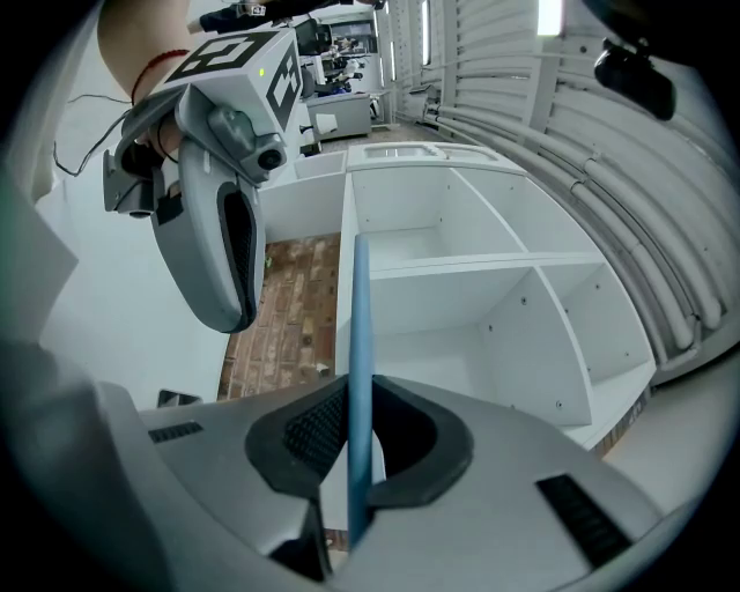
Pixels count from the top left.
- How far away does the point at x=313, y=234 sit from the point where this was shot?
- About 0.664 metres from the camera.
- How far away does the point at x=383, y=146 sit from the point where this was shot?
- About 0.587 metres from the camera.
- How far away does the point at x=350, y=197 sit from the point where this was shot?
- About 0.393 metres from the camera.
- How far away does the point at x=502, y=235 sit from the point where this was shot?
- About 0.297 metres from the camera.
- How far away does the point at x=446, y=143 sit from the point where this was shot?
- About 0.597 metres from the camera.
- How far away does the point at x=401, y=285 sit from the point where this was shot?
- About 0.251 metres from the camera.
